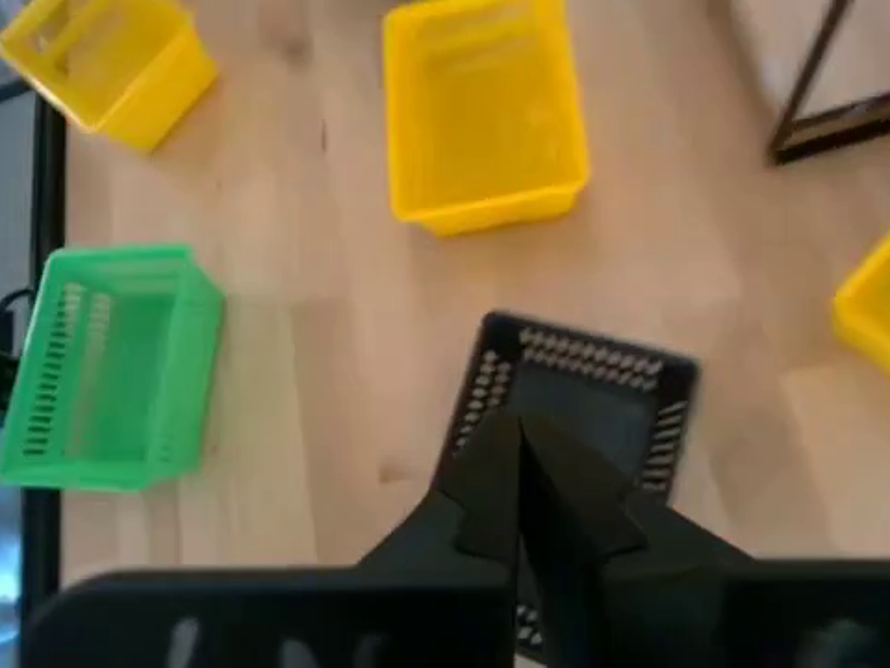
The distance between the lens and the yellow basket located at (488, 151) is 41.1 cm.
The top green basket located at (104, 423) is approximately 12.3 cm in width.
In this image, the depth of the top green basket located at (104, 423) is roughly 42.6 cm.
